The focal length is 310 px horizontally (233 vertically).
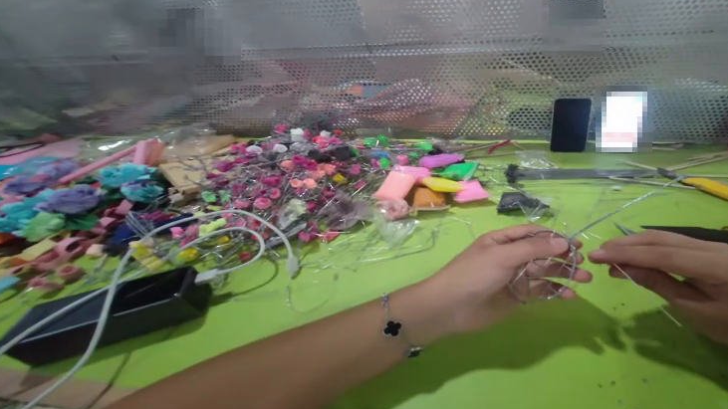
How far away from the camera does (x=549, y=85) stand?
2.534 ft

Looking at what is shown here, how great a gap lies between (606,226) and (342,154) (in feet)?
1.423

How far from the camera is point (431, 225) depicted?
457 millimetres

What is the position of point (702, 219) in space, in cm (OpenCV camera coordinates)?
(44.7, 3.9, 33.3)

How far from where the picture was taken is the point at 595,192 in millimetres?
435

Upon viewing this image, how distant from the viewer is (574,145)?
53.5 centimetres

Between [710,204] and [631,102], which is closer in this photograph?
[710,204]

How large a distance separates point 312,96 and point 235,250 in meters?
0.731

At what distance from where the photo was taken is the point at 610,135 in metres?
0.497

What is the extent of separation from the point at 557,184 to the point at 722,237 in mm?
228

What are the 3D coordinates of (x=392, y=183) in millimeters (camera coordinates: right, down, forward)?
(44, -45, 516)

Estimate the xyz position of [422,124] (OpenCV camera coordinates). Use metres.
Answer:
(0.152, -0.288, 0.832)

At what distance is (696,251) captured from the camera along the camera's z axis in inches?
6.81

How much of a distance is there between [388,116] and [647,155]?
63.1 centimetres

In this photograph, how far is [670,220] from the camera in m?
0.346

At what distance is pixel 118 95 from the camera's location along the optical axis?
1.478 metres

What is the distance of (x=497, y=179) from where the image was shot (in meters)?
0.513

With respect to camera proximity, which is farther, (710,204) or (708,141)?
(708,141)

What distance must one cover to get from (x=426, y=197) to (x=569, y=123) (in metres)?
0.357

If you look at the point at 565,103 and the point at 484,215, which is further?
the point at 565,103

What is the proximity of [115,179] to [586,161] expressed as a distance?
0.827 m
